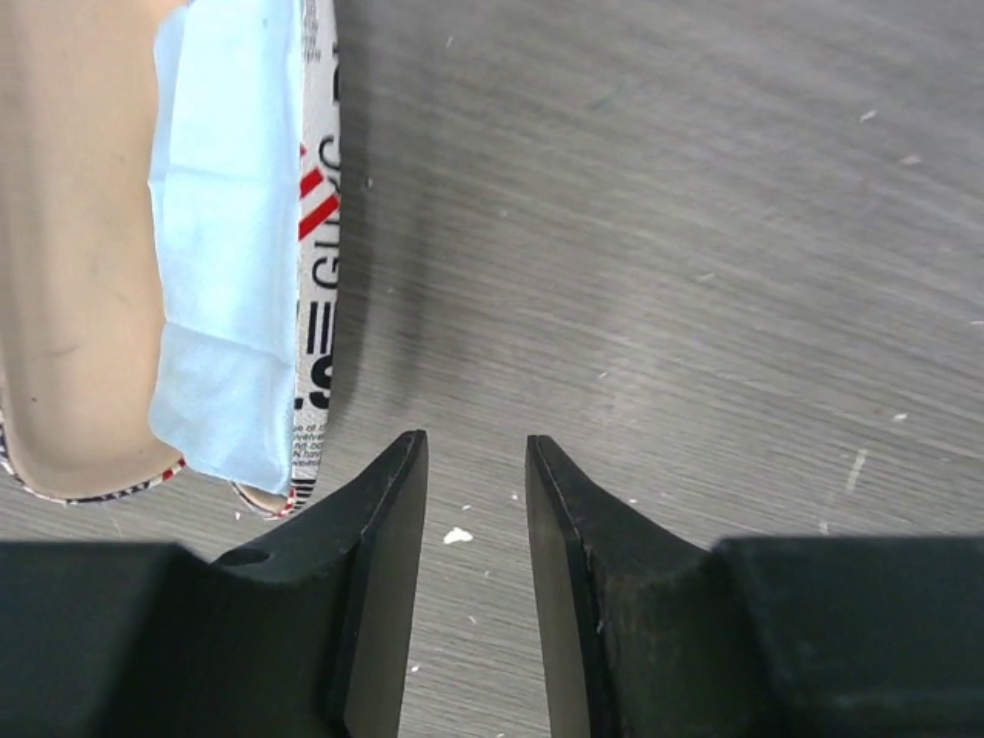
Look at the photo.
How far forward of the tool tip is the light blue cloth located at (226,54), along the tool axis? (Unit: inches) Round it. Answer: 4
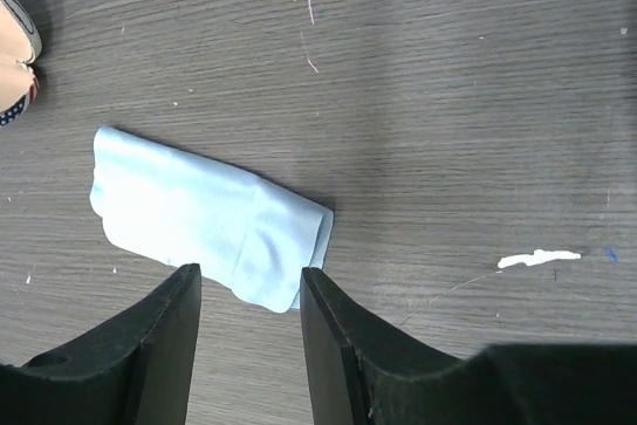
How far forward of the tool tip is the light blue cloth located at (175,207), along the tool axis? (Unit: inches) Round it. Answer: 4
